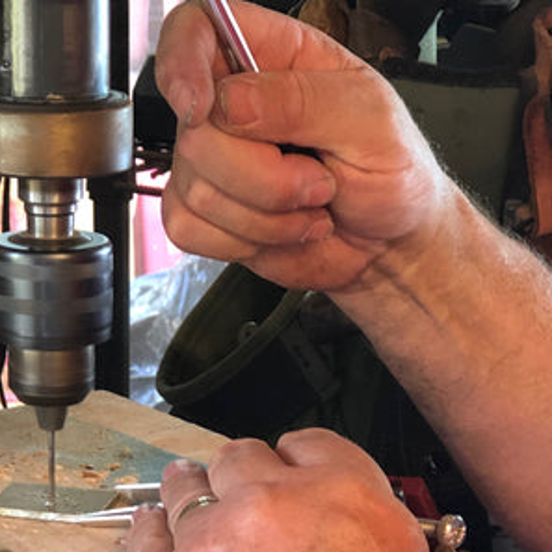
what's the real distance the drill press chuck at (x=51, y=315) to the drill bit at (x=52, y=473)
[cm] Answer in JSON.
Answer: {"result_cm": 10.4}
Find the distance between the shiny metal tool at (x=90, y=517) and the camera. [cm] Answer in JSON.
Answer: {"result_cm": 83.7}
